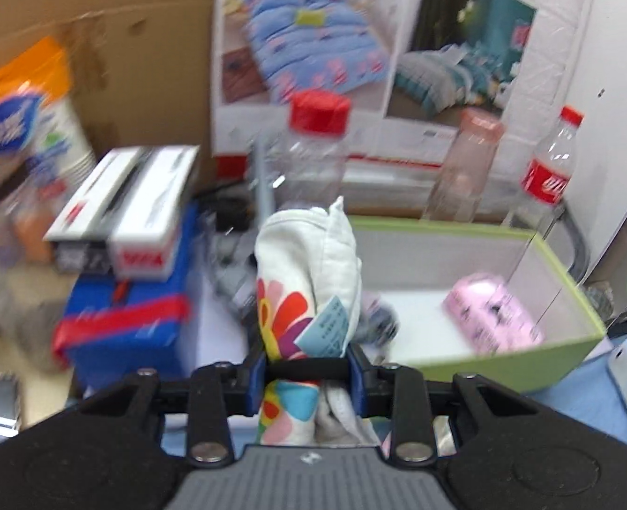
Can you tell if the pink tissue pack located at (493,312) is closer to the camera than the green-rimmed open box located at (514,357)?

no

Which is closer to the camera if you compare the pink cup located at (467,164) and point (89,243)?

point (89,243)

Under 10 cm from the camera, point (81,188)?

no

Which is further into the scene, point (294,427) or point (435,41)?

point (435,41)

